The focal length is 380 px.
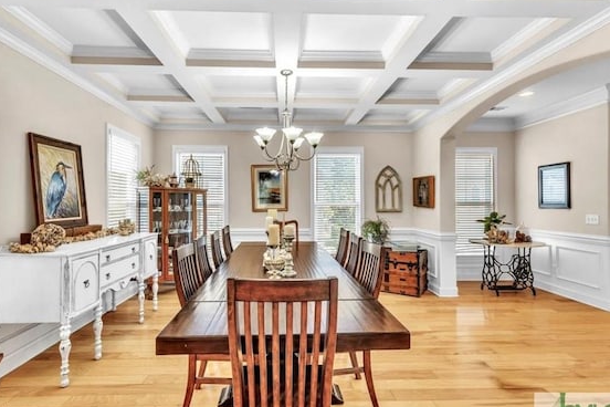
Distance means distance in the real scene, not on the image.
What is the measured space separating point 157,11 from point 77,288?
6.80ft

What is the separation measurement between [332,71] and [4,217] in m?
3.01

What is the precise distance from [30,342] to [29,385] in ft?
1.79

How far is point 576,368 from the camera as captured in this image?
308 cm

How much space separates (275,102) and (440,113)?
2289mm

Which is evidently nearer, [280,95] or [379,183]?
[280,95]

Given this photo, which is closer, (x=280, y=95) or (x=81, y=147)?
(x=81, y=147)

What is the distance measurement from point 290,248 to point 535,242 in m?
4.14

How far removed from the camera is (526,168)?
6133 millimetres

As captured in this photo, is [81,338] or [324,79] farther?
[324,79]

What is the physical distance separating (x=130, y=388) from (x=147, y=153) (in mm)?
4059

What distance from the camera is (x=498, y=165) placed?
6.42 metres

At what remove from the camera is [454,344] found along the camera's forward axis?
3.55 m

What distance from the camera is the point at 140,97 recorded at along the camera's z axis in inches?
189

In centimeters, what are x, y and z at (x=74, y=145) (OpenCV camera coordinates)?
(-229, -58, 376)

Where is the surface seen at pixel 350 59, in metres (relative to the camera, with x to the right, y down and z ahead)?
(0.43, -1.37, 3.67)

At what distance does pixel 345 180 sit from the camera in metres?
6.46

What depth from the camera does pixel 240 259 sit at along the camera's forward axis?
132 inches

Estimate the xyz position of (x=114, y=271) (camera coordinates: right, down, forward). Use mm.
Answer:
(-1690, 602, 3357)

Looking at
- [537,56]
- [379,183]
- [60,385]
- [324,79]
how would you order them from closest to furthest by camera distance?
1. [60,385]
2. [537,56]
3. [324,79]
4. [379,183]

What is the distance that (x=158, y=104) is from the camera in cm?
503

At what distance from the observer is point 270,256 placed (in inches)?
113

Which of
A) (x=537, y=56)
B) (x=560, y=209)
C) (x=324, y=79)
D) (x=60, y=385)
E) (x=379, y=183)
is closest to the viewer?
(x=60, y=385)
